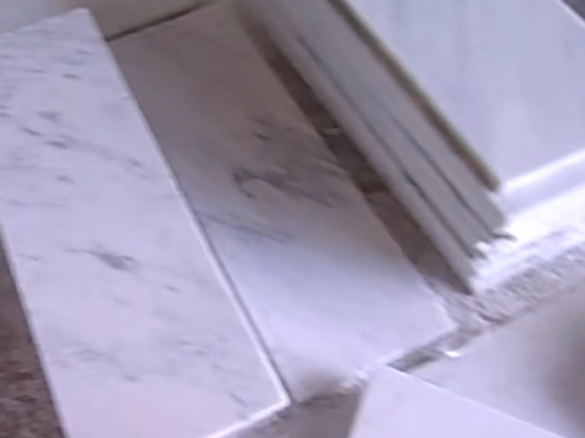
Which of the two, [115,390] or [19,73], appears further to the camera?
[19,73]

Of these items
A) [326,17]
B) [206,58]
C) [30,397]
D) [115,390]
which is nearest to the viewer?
[115,390]

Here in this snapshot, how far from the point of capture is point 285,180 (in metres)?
0.651

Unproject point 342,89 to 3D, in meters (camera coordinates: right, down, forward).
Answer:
(0.047, -0.128, 0.655)

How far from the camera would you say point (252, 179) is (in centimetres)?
65.1

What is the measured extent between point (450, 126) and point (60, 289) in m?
0.323

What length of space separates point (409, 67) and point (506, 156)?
3.95 inches

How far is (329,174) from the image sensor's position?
2.143ft

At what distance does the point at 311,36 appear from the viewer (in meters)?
0.661

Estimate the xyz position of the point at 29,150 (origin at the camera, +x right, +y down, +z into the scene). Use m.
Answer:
(-0.240, -0.063, 0.567)

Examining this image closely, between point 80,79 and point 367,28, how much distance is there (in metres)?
0.275

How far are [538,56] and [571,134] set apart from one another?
7.5 centimetres

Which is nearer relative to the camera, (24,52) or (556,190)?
(556,190)

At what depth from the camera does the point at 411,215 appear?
647 millimetres

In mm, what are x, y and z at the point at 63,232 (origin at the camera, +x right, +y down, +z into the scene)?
(-191, 11, 523)

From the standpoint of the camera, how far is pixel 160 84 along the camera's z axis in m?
0.709

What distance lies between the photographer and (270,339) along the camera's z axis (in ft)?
1.862

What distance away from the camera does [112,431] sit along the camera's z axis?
44.5cm

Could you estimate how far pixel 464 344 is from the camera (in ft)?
1.888

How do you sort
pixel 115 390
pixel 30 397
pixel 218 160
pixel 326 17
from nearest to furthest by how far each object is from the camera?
pixel 115 390, pixel 30 397, pixel 326 17, pixel 218 160

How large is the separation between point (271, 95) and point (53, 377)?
0.388 meters

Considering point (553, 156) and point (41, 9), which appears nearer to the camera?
point (553, 156)

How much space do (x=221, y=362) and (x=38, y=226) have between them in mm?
194
